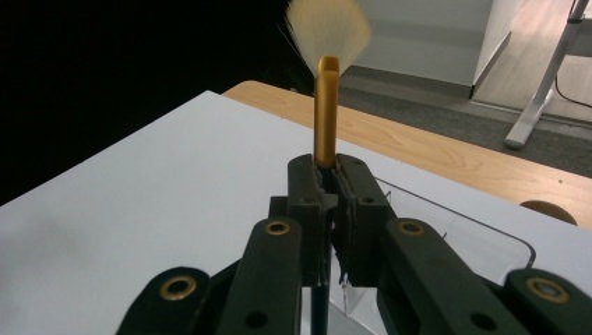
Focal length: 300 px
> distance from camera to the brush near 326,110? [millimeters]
Roughly 98 mm.
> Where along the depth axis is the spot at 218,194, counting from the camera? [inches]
Roughly 14.6 in.
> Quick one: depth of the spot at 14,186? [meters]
Roughly 0.795 m.
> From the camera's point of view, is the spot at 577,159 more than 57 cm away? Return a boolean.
True
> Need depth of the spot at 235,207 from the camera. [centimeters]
Roughly 35.1 cm.
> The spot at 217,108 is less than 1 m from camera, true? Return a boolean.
True
